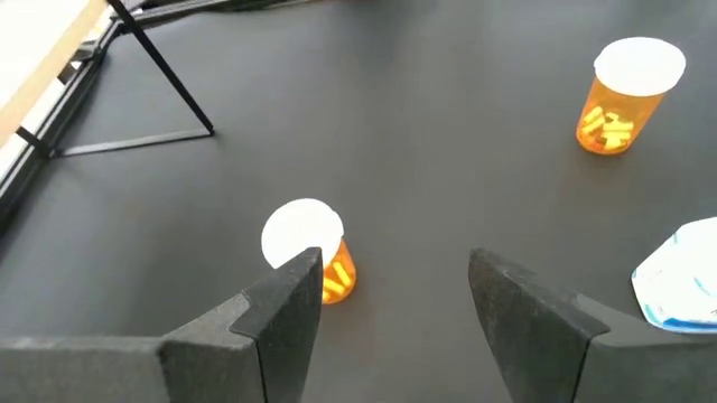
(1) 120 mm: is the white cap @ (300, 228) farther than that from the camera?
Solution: yes
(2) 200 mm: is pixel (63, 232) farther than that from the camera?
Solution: yes
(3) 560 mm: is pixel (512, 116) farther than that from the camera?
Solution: no
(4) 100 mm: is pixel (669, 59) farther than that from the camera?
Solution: yes
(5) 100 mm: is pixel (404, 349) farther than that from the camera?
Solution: yes
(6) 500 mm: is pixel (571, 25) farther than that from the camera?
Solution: no
